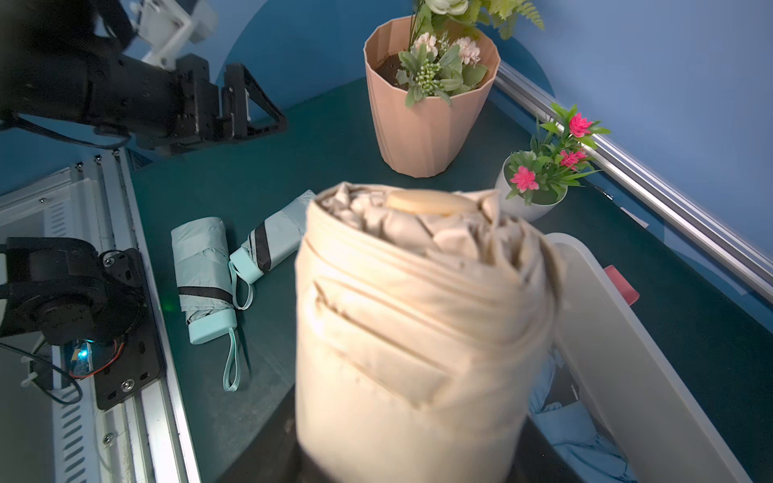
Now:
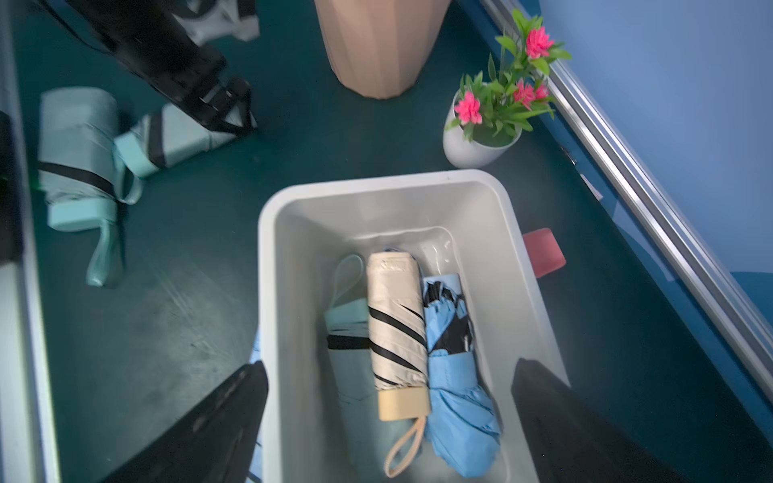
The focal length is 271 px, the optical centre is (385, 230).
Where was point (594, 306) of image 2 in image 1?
[677, 331]
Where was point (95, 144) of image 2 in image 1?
[216, 263]
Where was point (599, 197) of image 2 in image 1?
[645, 225]
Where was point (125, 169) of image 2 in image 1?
[237, 279]
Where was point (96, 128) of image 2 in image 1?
[215, 249]
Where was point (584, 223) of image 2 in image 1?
[640, 252]
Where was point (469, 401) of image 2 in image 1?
[598, 451]
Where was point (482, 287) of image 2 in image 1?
[579, 333]
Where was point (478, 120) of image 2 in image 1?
[535, 187]
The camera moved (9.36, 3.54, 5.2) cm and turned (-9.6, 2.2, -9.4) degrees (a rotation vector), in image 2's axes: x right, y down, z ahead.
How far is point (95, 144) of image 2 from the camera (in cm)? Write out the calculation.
In image 1: (216, 263)
Lens distortion: small
Corrected for the turn = (216, 263) rotated by (9.6, -2.2, 9.4) degrees = (201, 188)
Parallax in x = 201 − 95 = 106 px
Pixels from centre = 201 − 385 = -184 px
Depth = (focal length × move right − pixels from centre × move ahead) ÷ parallax = (271 × 9.36 − (-184) × 5.2) ÷ 106 = (2536.56 − (-956.8)) ÷ 106 = 3493.36 ÷ 106 = 33.0 cm
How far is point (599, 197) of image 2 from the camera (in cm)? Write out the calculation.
In image 1: (645, 225)
Lens distortion: small
Corrected for the turn = (645, 225) rotated by (9.6, -2.2, 9.4) degrees = (628, 221)
Parallax in x = 628 − 599 = 29 px
Pixels from centre = 628 − 385 = 243 px
Depth = (focal length × move right − pixels from centre × move ahead) ÷ parallax = (271 × 9.36 − 243 × 5.2) ÷ 29 = (2536.56 − 1263.6) ÷ 29 = 1272.96 ÷ 29 = 43.9 cm
